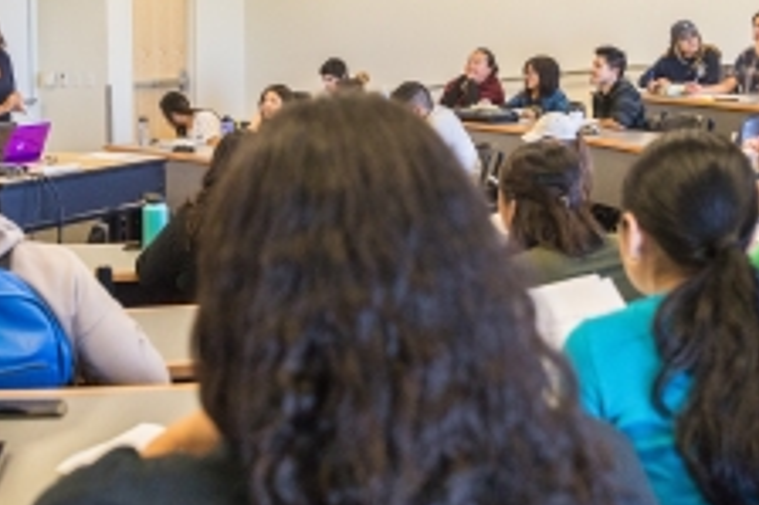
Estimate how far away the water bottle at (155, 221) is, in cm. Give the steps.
Edges: (148, 193), (148, 246)
True span ≈ 17.2 cm
Span in the image = 246 - 193 = 53 px
Focal length ≈ 1130 px
Depth = focal length * true span / span in the image = 1130 * 17.2 / 53 = 366.7 cm
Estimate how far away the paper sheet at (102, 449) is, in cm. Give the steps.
Edges: (56, 474), (163, 426)
True span ≈ 18.2 cm
Span in the image = sqrt((163 - 56)^2 + (474 - 426)^2) = 117 px
Depth = focal length * true span / span in the image = 1130 * 18.2 / 117 = 175.8 cm
